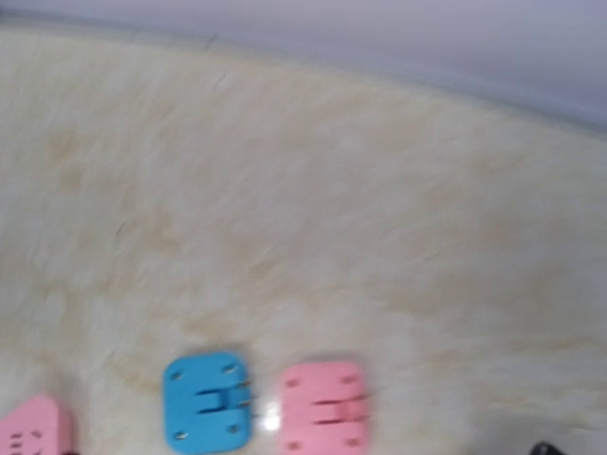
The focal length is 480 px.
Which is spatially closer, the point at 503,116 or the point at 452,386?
the point at 452,386

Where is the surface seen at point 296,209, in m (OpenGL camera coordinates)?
(-0.002, 0.014, -0.380)

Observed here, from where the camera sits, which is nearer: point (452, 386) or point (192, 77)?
point (452, 386)

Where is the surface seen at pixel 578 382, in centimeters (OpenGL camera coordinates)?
(19.2, -10.6, -29.6)

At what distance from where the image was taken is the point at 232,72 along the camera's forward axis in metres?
0.463

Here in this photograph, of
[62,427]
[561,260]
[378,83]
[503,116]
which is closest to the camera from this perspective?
[62,427]

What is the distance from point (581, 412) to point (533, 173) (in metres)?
0.194

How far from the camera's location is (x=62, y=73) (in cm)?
49.2

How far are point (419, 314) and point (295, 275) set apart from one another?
0.094 meters

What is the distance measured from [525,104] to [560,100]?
37mm

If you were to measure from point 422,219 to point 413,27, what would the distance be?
18.2 cm

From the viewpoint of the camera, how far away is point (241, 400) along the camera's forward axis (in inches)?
11.70

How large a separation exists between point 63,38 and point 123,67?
12.0 cm

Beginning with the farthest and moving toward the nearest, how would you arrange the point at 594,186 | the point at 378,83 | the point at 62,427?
the point at 378,83
the point at 594,186
the point at 62,427

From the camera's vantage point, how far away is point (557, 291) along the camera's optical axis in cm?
33.0

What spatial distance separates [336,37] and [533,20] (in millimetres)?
185

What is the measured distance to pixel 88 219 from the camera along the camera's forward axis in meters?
0.393

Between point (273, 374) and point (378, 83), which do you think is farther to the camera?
point (378, 83)

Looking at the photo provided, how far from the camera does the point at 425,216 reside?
0.369m

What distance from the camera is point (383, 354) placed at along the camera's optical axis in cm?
32.0

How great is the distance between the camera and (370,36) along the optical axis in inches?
17.33

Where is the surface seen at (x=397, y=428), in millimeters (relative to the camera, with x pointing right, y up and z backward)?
(64, -129, -295)

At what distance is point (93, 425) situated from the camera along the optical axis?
0.308 m
